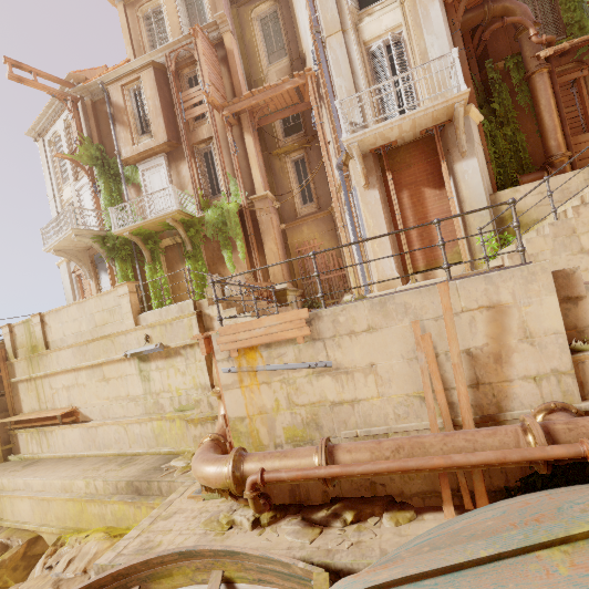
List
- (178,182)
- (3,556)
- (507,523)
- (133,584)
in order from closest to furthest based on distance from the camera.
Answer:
(507,523)
(133,584)
(3,556)
(178,182)

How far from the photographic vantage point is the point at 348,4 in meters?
11.8

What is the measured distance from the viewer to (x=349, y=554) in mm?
4622

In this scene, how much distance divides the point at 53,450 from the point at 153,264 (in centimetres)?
906

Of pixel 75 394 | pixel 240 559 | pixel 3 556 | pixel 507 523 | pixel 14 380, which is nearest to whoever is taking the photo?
pixel 507 523

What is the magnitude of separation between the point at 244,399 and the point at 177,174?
48.7ft

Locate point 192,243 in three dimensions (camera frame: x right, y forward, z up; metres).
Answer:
(-4.95, 17.13, 2.42)

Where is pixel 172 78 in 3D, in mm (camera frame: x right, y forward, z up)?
(-5947, 17656, 10404)

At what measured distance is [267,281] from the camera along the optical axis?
16.5m

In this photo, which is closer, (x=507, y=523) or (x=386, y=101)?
(x=507, y=523)

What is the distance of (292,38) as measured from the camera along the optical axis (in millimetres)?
18003

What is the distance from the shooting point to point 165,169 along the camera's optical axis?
17.8 m

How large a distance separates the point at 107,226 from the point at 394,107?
48.0 feet

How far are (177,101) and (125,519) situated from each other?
17.6 m

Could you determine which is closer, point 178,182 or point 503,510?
point 503,510

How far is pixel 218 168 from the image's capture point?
17.5 meters

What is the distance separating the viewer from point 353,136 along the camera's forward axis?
10.2 m

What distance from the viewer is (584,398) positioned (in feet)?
16.4

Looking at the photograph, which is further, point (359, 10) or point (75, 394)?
point (75, 394)

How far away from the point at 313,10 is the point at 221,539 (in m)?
15.0

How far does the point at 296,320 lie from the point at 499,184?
366 inches

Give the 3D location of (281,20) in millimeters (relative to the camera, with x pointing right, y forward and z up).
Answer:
(-662, 18369, 13493)

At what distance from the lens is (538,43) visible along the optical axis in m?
11.3
